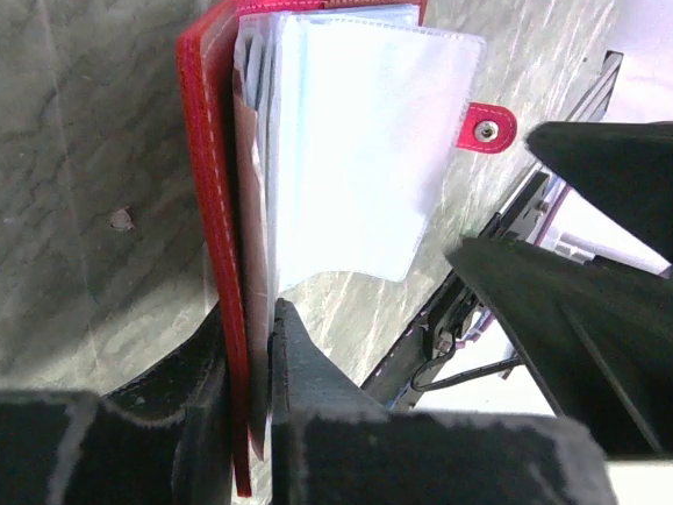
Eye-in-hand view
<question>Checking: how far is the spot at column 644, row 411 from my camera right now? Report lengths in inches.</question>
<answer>5.9 in</answer>
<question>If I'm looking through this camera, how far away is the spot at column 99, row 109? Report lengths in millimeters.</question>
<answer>107 mm</answer>
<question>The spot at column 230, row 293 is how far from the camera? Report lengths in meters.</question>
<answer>0.098 m</answer>
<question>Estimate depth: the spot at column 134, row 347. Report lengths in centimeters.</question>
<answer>14.7 cm</answer>
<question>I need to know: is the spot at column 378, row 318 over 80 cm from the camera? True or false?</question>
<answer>False</answer>
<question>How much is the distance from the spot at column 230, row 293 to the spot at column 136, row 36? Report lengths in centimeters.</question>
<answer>6.2 cm</answer>
